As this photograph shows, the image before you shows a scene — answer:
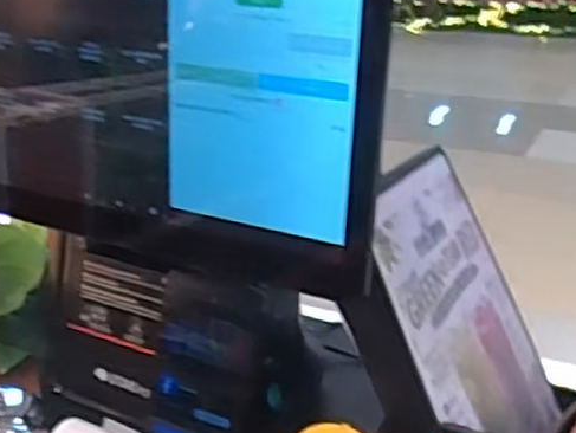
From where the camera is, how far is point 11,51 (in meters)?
0.60

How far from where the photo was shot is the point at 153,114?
55.4 cm

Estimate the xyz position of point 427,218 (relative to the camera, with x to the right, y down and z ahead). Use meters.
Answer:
(0.107, 0.002, 0.654)

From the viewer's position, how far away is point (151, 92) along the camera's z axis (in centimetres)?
54.8

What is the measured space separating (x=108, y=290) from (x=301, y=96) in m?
0.23

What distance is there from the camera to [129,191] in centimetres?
57.7

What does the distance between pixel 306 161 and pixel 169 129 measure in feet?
0.33

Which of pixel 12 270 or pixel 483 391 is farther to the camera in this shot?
pixel 12 270

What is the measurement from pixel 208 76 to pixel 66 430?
26.9 cm

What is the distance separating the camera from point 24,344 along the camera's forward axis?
91.3 centimetres

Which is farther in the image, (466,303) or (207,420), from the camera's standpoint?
(466,303)

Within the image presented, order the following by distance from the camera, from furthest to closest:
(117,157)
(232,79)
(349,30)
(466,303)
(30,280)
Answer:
(30,280) > (466,303) > (117,157) > (232,79) > (349,30)

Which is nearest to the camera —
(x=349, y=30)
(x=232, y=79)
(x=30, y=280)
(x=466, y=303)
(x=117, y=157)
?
(x=349, y=30)

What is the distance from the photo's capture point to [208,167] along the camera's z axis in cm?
54.5

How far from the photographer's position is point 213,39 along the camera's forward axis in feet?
1.69

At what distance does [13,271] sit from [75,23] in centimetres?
36.7

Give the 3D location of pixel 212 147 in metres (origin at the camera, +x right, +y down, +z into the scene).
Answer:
(-0.049, -0.044, 0.539)

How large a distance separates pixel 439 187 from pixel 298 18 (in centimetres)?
25.7

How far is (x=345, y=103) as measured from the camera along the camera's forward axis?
483 mm

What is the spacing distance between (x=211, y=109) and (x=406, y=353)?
0.20 m

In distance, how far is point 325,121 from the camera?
493 mm

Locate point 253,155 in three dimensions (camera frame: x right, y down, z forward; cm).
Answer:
(-2.2, -3.8, 52.9)
